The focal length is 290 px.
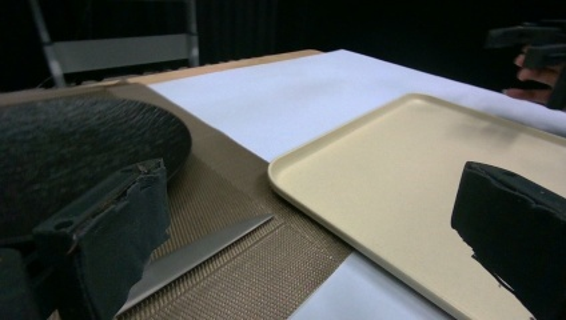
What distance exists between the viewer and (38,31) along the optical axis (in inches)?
51.81

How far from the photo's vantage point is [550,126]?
18.01 inches

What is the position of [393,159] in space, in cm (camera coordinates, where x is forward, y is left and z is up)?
(31.8, -12.1, 0.1)

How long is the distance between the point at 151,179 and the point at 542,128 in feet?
1.875

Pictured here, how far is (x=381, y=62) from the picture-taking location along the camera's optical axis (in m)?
0.701

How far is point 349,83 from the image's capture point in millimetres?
539

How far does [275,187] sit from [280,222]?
30mm

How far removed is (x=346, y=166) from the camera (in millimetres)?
295

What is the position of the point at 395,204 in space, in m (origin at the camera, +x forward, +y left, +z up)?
(0.253, -0.098, -0.039)

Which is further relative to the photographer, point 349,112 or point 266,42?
point 266,42

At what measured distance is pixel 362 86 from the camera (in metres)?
0.532

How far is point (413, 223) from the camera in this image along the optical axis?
9.24 inches

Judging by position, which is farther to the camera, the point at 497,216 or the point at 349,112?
the point at 349,112

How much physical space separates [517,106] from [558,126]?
81mm

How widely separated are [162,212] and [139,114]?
267mm

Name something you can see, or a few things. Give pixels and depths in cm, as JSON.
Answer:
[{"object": "knife blade", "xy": [200, 251], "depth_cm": 19.3}]

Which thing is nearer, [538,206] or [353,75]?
[538,206]

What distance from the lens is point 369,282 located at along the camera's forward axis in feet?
0.612
